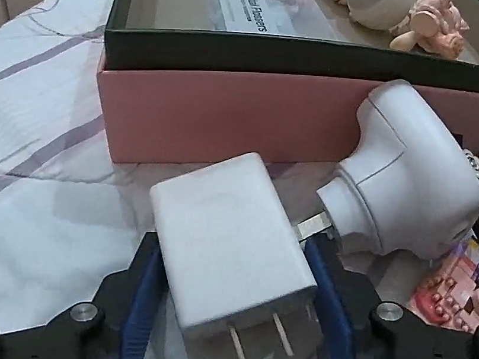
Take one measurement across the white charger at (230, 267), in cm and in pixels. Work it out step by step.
Physical size ≈ 3.8 cm
Edge pixels: (170, 287), (299, 245)
Size in the image = √((299 - 170)² + (287 - 245)²) = 136 px
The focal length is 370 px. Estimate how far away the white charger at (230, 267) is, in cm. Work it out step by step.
Depth = focal length · physical size / size in the image = 370 · 3.8 / 136 = 10.3 cm
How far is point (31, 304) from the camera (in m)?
0.10
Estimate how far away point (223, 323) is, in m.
0.09
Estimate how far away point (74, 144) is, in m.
0.14
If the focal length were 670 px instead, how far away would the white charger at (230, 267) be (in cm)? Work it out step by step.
Depth = focal length · physical size / size in the image = 670 · 3.8 / 136 = 18.7 cm
